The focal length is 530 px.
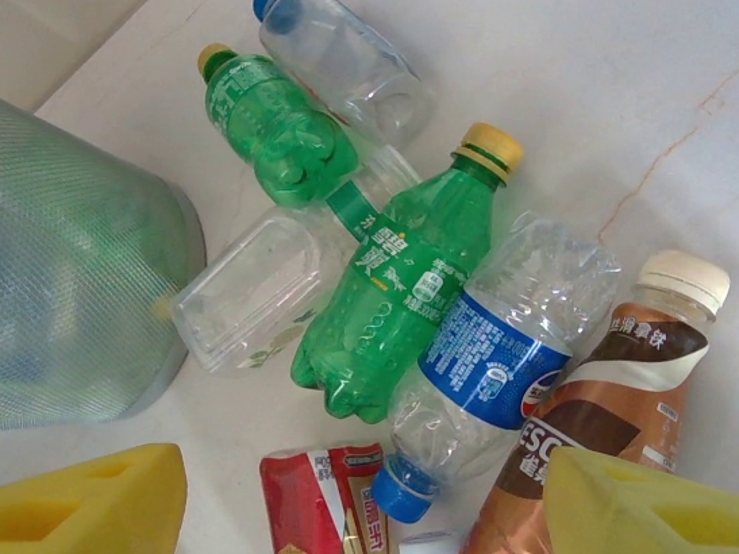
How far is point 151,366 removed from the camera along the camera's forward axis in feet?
1.237

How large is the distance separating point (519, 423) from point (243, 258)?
0.166 m

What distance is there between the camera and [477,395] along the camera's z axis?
223 mm

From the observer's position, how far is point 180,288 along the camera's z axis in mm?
379

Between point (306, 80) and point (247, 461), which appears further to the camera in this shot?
point (247, 461)

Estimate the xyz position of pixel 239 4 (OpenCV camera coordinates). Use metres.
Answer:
(-0.110, -0.232, 0.449)

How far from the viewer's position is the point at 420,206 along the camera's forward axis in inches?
10.13

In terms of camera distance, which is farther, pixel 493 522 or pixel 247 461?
pixel 247 461

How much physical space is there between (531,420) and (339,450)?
0.094m

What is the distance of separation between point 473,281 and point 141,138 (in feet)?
1.259

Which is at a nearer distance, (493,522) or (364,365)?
(493,522)

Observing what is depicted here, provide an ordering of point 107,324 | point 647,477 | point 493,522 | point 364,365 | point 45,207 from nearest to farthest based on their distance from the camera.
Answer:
point 647,477 → point 493,522 → point 364,365 → point 45,207 → point 107,324

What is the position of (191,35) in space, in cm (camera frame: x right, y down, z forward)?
(-16.2, -21.9, 47.8)

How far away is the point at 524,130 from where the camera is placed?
0.960 feet

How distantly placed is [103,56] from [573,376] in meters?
0.571

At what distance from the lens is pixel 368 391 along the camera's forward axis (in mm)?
261

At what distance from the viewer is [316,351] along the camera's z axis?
266 mm

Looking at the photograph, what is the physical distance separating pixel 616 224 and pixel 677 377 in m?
0.084

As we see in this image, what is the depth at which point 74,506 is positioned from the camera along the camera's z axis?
6.9 centimetres

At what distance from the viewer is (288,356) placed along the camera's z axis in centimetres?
34.8

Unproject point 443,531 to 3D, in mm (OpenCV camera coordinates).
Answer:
(38, 132, 273)

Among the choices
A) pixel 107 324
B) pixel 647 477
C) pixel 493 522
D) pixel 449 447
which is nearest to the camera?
pixel 647 477

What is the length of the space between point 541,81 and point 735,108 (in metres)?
0.093
